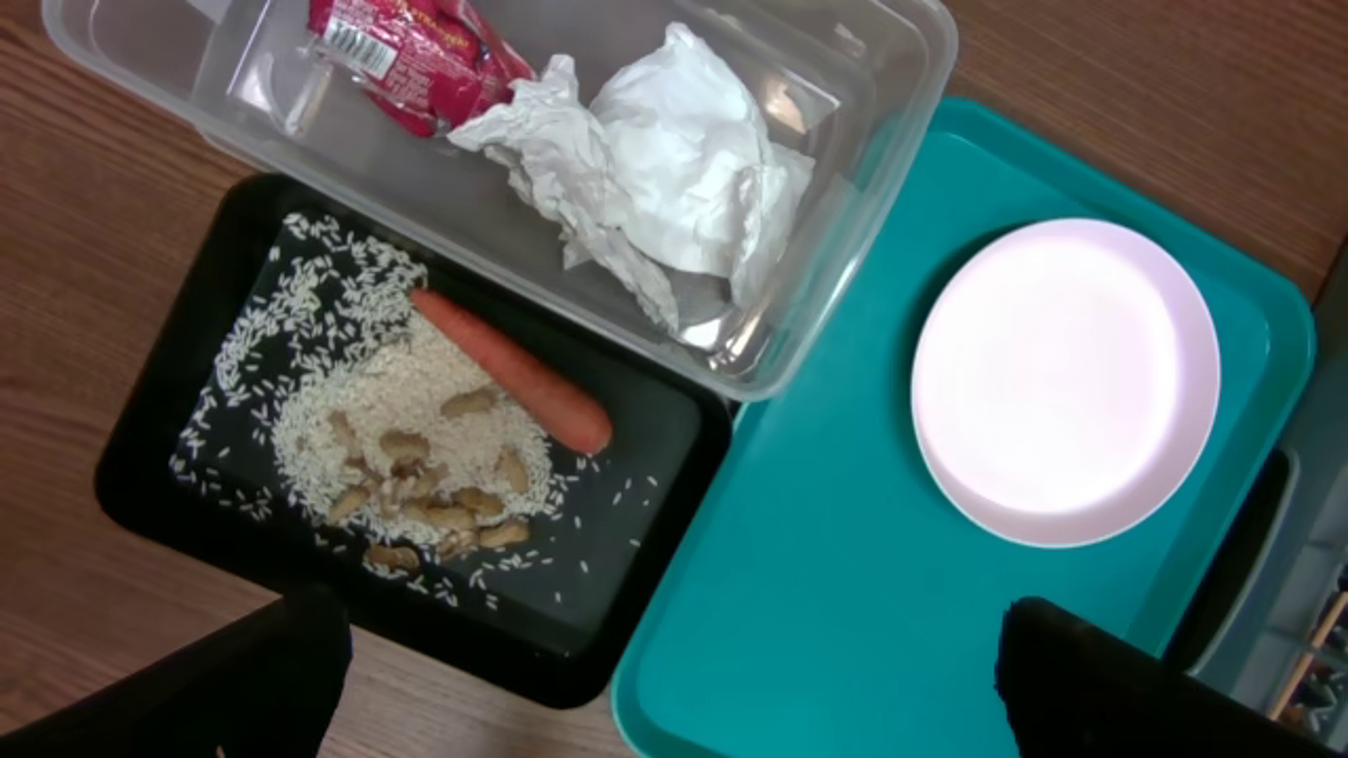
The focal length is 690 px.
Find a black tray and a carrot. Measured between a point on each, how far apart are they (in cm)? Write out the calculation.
Black tray: pixel (540, 649), depth ≈ 38.8 cm
Carrot: pixel (563, 409), depth ≈ 35.5 cm
Gap in the image plane ≈ 13.9 cm
Depth gap = 38.8 - 35.5 = 3.3 cm
Total distance = √(gap in the image plane² + depth gap²) = √(13.9² + 3.3²) = 14.3 cm
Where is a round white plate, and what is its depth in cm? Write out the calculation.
Position in the image: (1068, 361)
Opposite edges: (1065, 220), (1065, 546)
Size in the image = 546 - 220 = 326 px
Actual size ≈ 18.7 cm
Distance from the camera = focal length × actual size / size in the image = 690 × 18.7 / 326 = 39.6 cm
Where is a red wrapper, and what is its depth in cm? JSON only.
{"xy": [432, 62], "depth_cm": 33.9}
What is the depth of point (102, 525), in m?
0.36
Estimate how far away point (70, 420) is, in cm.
35.5
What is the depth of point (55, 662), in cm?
36.5
